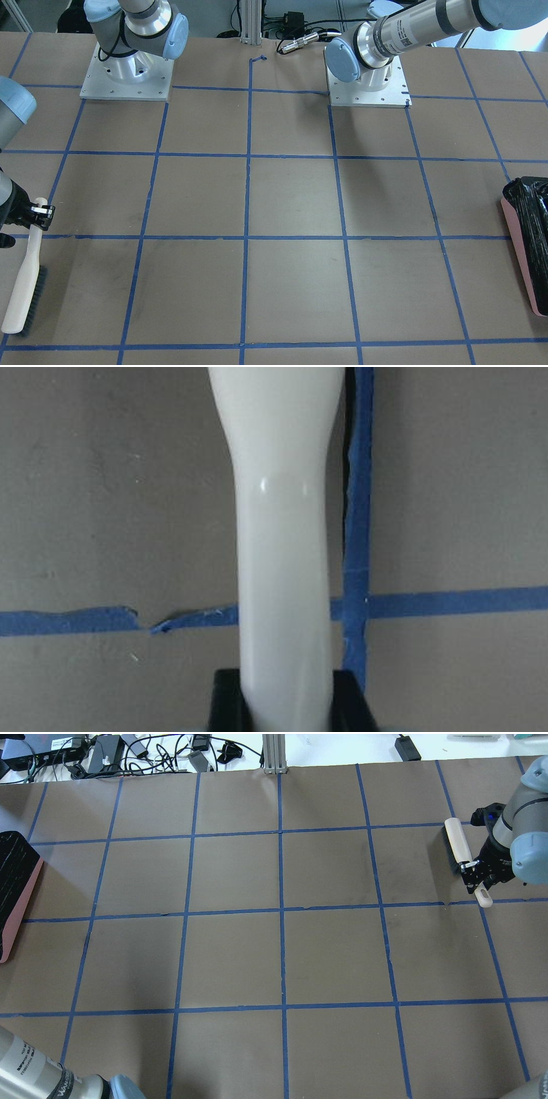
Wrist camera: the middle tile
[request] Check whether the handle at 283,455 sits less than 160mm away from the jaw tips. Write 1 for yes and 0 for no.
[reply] 1
